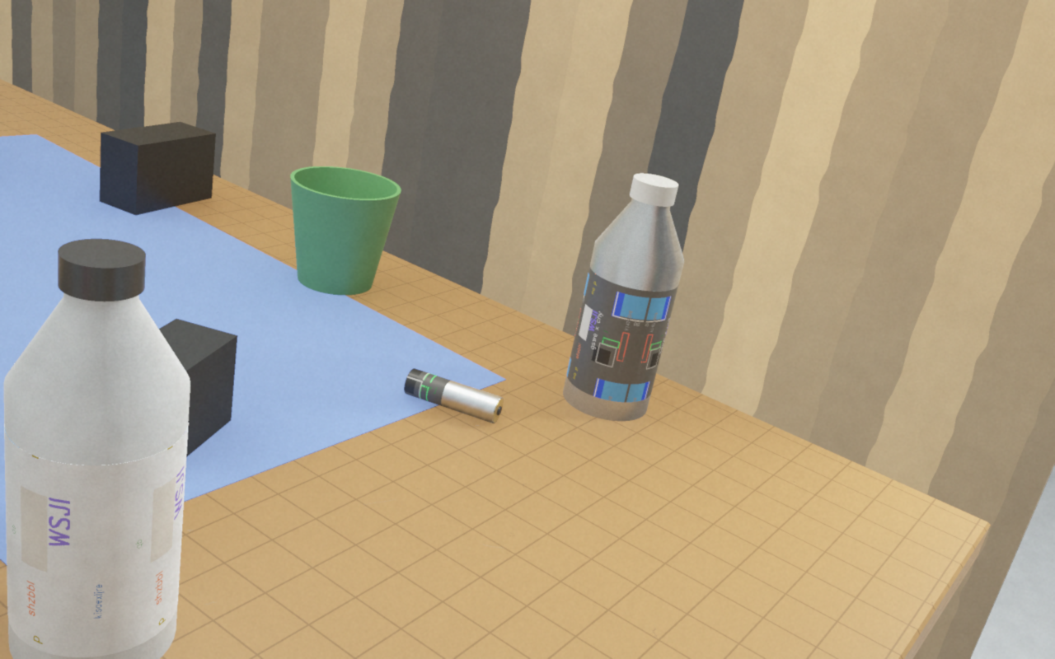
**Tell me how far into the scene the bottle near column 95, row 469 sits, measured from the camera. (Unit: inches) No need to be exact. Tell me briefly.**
15 in, roughly.

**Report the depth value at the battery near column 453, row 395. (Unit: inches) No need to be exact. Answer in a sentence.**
Its depth is about 27 in.

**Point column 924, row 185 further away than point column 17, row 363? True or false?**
True

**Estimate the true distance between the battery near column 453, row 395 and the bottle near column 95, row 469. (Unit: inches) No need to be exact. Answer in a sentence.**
The distance is about 13 in.

